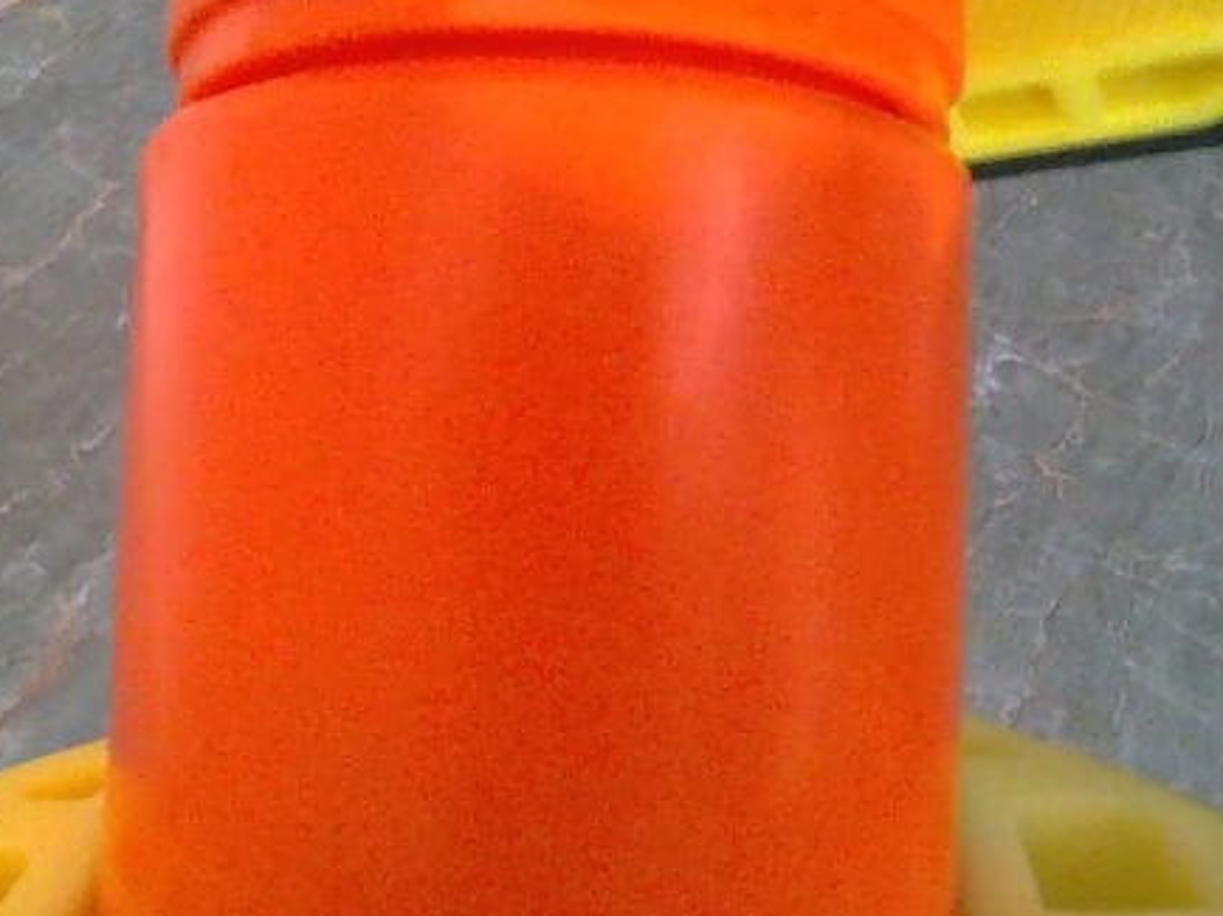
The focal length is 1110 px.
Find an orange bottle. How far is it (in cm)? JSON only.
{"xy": [536, 675], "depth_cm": 5.3}
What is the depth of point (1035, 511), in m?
0.292
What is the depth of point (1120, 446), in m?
0.303
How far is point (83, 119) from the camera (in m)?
0.396
